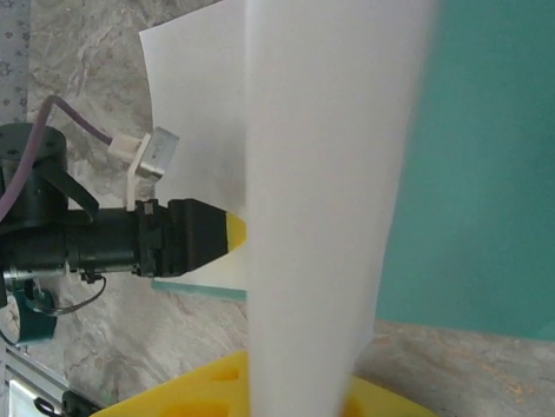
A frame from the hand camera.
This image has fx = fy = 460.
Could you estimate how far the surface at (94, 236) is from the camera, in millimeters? About 364 millimeters from the camera.
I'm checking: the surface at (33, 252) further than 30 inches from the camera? no
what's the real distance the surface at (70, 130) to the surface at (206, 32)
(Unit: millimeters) 297 millimeters
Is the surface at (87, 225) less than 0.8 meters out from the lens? yes
